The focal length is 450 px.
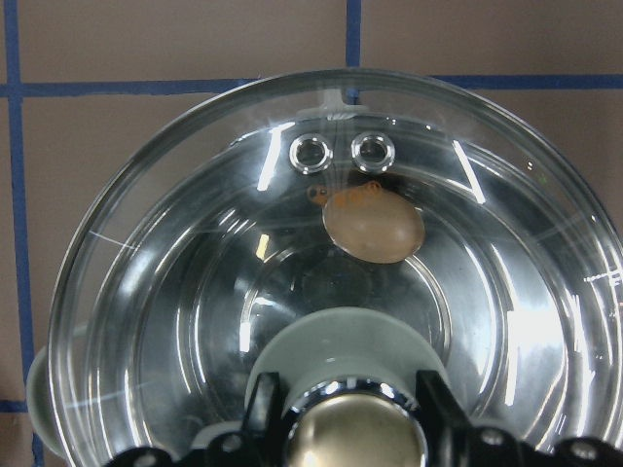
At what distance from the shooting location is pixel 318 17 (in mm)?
313

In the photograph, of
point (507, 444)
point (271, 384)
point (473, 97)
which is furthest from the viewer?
point (473, 97)

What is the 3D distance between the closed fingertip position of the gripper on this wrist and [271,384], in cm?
3.1

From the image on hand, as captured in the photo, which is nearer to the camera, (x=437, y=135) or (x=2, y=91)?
(x=437, y=135)

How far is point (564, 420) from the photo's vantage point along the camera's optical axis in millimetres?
203

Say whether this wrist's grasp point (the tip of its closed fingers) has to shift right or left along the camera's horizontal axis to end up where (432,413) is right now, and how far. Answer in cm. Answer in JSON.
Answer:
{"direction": "right", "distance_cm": 2.3}

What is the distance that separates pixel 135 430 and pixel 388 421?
0.136m

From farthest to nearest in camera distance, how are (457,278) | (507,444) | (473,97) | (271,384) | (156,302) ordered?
(457,278) > (156,302) > (473,97) > (271,384) > (507,444)

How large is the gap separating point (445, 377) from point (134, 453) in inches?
3.95

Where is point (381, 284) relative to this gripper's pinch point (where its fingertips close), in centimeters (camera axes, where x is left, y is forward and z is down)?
(-3.0, 11.8, -2.6)

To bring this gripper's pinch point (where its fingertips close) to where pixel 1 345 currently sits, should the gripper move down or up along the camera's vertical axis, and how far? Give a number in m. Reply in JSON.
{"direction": "down", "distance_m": 0.028}

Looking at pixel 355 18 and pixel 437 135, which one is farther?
pixel 355 18

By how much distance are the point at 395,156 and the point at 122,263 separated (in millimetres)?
129

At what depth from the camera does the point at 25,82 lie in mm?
324

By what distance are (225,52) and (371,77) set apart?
0.533ft

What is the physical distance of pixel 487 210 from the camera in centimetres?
20.5

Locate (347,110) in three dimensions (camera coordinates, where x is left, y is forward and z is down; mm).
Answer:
(-15, 199, -54)

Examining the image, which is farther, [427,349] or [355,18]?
[355,18]

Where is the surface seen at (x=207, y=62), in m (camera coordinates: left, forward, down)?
(0.074, 0.318, -0.120)

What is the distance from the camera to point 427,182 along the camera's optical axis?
0.691ft

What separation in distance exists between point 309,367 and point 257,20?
0.257 meters

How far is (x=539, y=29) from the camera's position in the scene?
308mm

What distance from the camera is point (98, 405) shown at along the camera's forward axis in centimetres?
19.5

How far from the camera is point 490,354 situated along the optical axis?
264 millimetres

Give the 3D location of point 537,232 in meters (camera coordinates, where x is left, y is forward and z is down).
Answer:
(-0.096, 0.194, -0.001)

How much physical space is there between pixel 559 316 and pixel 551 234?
38mm

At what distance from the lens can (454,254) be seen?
26.2 centimetres
